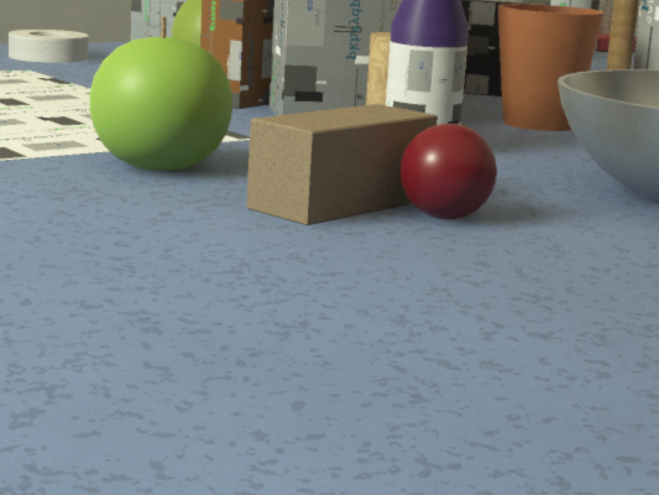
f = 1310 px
- What distance separates the box located at [330, 161] from the camera? Tell me briefly.
- Estimated at 568 mm.
- So how far away from us is the ball located at [448, 171] in this picture? Tell me briefly.
- About 569 mm.
- Camera-to-spot at [346, 213] range? Tell me briefly.
- About 584 mm from the camera.
- From where this photo was taken, how far away is the cylinder located at [623, 27]? Answer in a sentence.
- It's about 1150 mm away.
